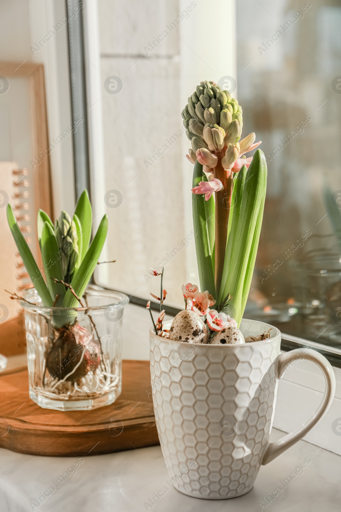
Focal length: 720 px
The real-world width of the second hyacinth plant at pixel 220,217 is close to 2 in.
Between the green hyacinth leaf at pixel 245,234 and the glass cup at pixel 75,351, the nearer to the camera turns out to be the green hyacinth leaf.
The physical width of the white ceramic mug at pixel 223,408 comes out to 4 in.
